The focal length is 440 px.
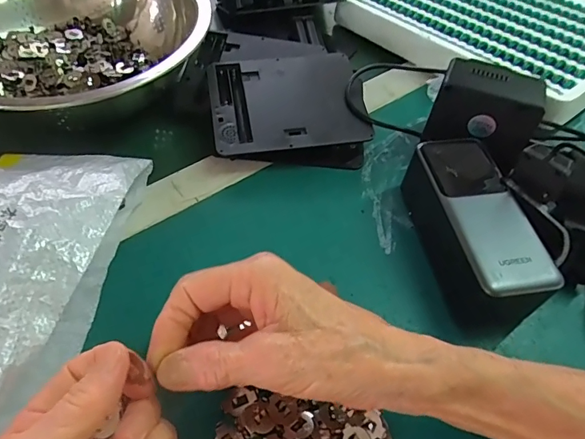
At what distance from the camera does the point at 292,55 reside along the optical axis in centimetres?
43.0

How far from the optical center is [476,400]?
21.3 cm

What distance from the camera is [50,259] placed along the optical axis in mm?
246

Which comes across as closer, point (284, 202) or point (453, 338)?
point (453, 338)

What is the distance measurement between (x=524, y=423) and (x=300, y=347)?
118mm

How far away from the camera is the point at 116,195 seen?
28.9cm

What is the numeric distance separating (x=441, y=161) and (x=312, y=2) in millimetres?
278

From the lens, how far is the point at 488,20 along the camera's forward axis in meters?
0.50

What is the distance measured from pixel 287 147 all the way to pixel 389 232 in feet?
0.35

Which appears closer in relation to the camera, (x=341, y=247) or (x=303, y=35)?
(x=341, y=247)

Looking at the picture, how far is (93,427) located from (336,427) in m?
0.13

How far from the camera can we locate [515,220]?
303 mm

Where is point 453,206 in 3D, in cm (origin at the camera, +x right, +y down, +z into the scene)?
(10.9, -0.9, 30.7)

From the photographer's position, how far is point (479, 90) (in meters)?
0.34

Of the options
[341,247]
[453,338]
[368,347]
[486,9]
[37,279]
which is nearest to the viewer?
[368,347]

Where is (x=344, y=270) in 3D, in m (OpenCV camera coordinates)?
(0.037, 0.037, 0.326)

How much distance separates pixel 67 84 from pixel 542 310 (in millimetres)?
447

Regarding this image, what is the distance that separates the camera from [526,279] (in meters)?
0.27

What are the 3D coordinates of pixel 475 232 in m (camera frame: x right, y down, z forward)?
(0.118, 0.008, 0.293)

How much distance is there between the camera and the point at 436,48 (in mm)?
456

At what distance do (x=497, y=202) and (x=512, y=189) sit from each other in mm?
20

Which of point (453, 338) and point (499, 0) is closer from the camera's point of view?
point (453, 338)

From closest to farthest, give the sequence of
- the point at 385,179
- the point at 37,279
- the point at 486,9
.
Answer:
the point at 37,279, the point at 385,179, the point at 486,9
